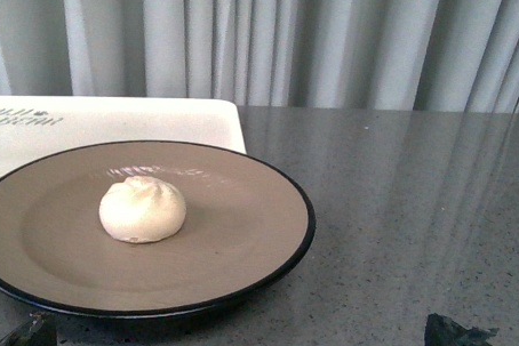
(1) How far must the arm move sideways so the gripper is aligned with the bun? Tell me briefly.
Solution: Close to 42 mm left.
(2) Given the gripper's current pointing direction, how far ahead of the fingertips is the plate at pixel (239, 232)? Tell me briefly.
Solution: About 195 mm, forward only.
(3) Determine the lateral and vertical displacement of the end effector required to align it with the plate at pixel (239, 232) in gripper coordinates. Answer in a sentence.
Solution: It's 23 mm right and 93 mm down in the gripper's frame.
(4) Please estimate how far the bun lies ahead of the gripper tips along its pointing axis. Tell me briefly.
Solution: Around 183 mm forward.
